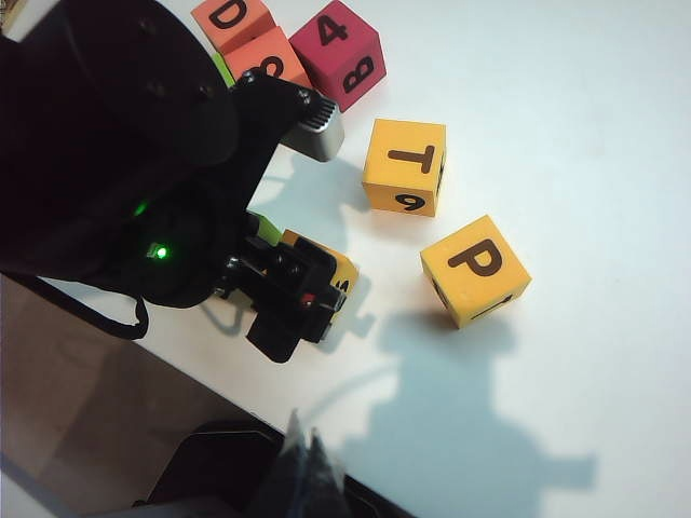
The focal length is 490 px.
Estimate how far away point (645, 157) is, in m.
0.355
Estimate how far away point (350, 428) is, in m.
0.343
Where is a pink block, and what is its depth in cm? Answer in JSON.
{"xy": [337, 48], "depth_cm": 37.0}
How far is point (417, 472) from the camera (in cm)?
32.7
